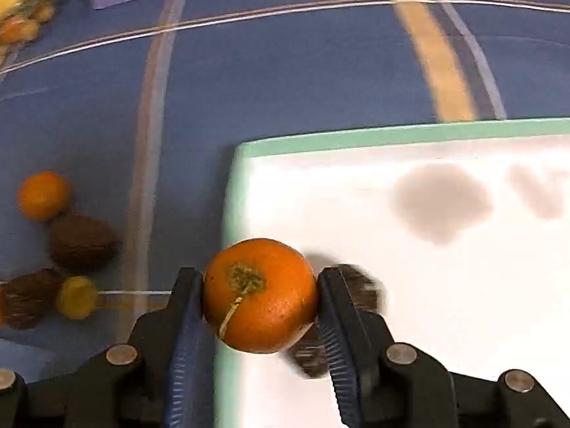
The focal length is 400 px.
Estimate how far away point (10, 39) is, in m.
0.387
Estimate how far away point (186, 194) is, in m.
0.248
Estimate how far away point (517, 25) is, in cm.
27.0
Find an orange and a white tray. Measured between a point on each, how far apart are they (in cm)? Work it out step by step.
Orange: pixel (261, 294), depth: about 10.7 cm
White tray: pixel (455, 130), depth: about 20.9 cm
Gap across the image: about 12.6 cm
Depth gap = 20.9 - 10.7 = 10.2 cm
Total distance = sqrt(gap across the image^2 + depth gap^2) = sqrt(12.6^2 + 10.2^2) = 16.2 cm
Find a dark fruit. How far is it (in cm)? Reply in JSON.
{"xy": [363, 283], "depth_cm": 17.3}
